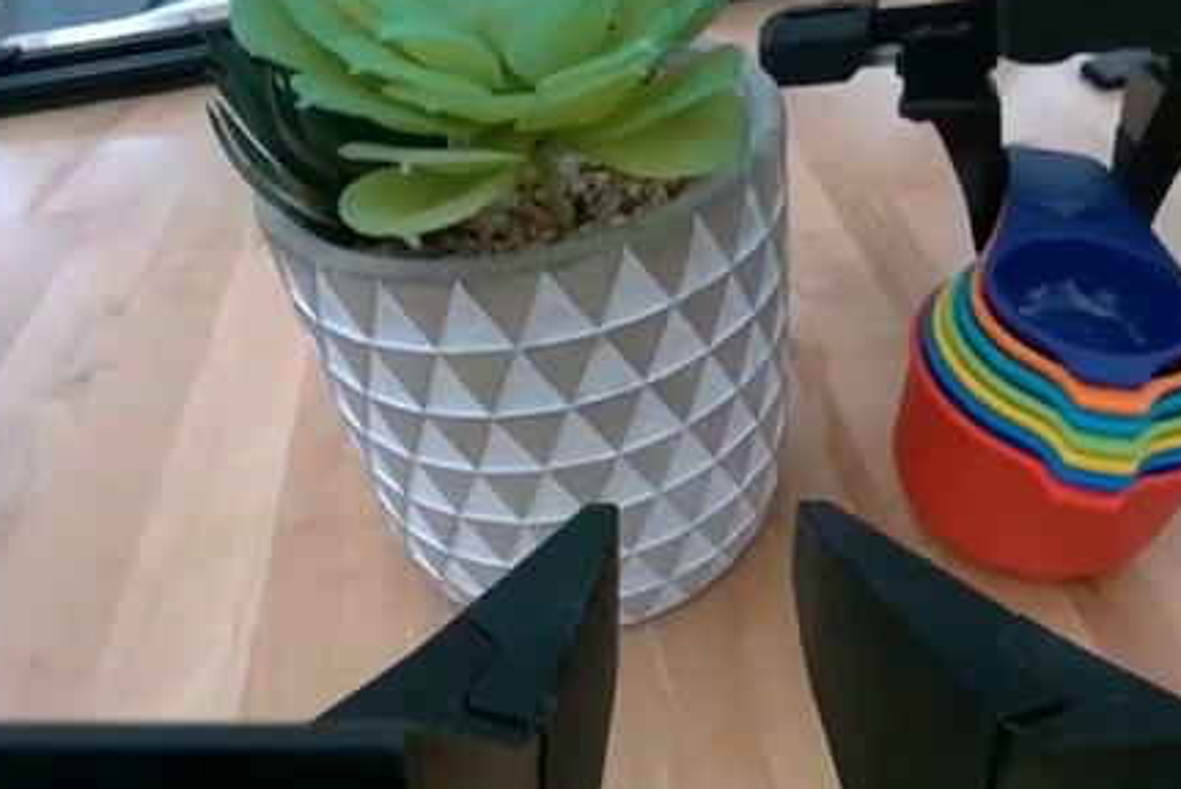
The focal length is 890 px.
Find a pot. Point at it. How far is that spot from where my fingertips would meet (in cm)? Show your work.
Where the fingertips would meet: at (712, 559), depth: about 11.0 cm
Pot: at (542, 369), depth: about 18.4 cm
Ahead = object depth - fingertip depth = 18.4 - 11.0 = 7.4 cm
Right of the fingertips: about -2.8 cm
Down from the fingertips: about -2.6 cm
Distance = sqrt(ahead^2 + right^2 + down^2) = sqrt(7.4^2 + (-2.8)^2 + (-2.6)^2) = 8.3 cm
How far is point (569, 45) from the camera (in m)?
0.150
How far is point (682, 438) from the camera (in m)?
0.209
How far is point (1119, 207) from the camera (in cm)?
24.2
